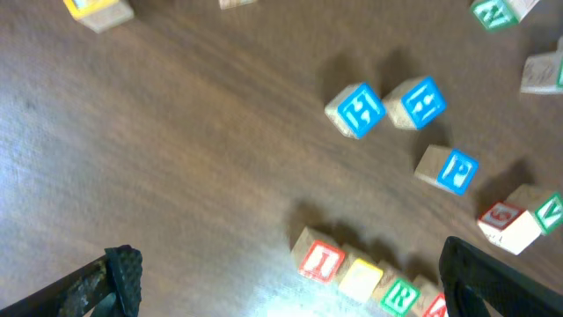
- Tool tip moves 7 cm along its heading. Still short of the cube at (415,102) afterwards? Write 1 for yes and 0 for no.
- 1
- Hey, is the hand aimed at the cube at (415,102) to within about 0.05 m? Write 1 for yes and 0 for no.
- 0
